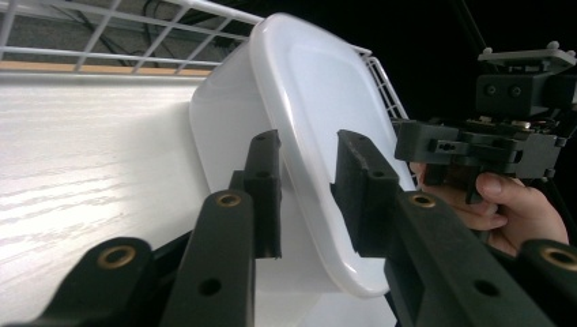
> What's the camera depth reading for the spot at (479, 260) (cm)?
6 centimeters
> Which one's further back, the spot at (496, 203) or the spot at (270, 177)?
The spot at (496, 203)
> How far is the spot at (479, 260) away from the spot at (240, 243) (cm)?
5 centimeters
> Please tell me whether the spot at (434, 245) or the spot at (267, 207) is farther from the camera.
The spot at (267, 207)
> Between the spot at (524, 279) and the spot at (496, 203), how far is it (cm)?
18 centimeters
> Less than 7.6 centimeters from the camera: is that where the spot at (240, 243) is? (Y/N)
Y
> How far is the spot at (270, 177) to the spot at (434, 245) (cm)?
5 centimeters
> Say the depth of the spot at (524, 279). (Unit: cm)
6 centimeters
